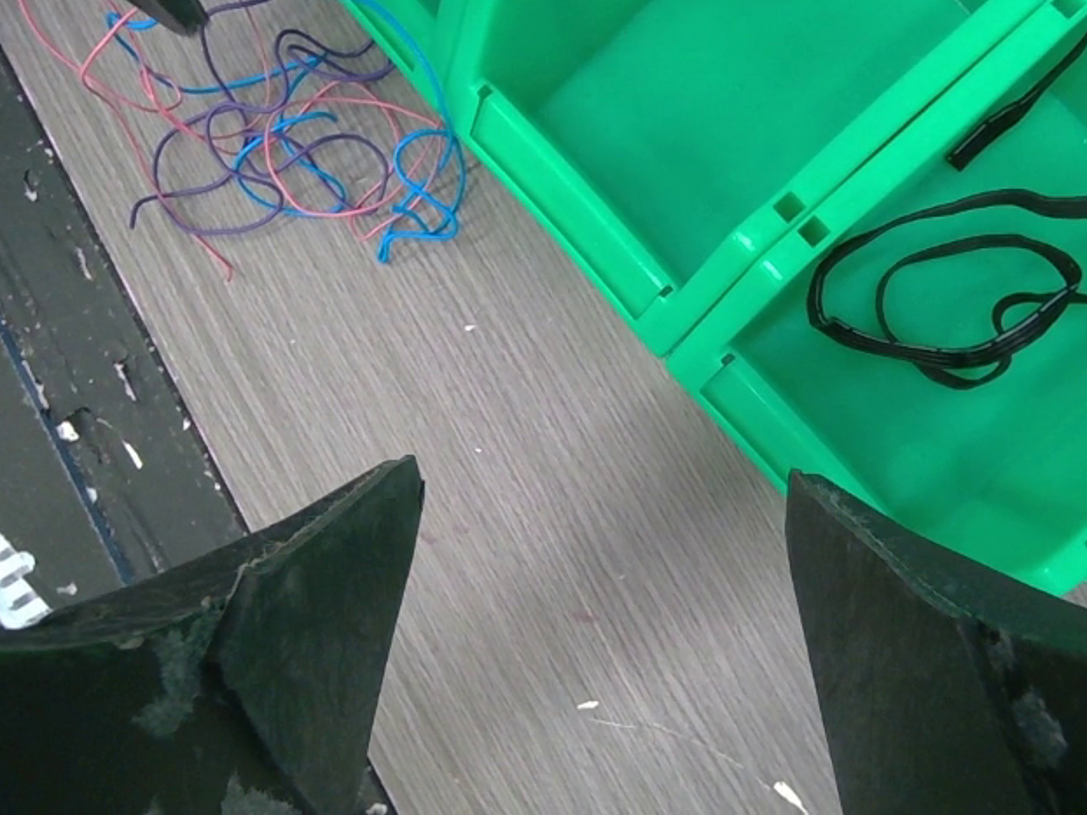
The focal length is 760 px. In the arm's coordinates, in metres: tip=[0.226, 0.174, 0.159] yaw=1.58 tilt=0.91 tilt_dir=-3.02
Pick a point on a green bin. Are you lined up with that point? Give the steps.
Green bin: at (1028, 466)
Going straight down, the gripper lands at: (659, 449)
Error right in the picture ≈ 0.128 m
Error up in the picture ≈ -0.002 m
Picture right, in the arm's axes = (cos(yaw), sin(yaw)) = (cos(1.58), sin(1.58)) = (-0.009, 1.000)
Picture up, in the arm's axes = (-sin(yaw), cos(yaw)) = (-1.000, -0.009)
Move = error right × picture right + error up × picture up = 0.128 × (-0.009, 1.000) + (-0.002) × (-1.000, -0.009) = (0.001, 0.128) m
Goal = tip + move = (0.226, 0.174) + (0.001, 0.128) = (0.227, 0.302) m
Length of the move = √(0.001² + 0.128²) = 0.128 m
Lined up (within 0.02 m)? 0.128 ≥ 0.02, so no
